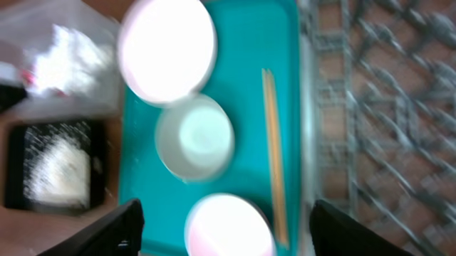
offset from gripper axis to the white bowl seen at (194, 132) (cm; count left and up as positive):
[5.2, -9.0]
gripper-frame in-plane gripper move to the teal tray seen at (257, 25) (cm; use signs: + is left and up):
[-4.5, 6.6]
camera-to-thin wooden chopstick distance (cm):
32.5
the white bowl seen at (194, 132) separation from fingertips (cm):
27.9
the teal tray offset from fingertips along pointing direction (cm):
30.5
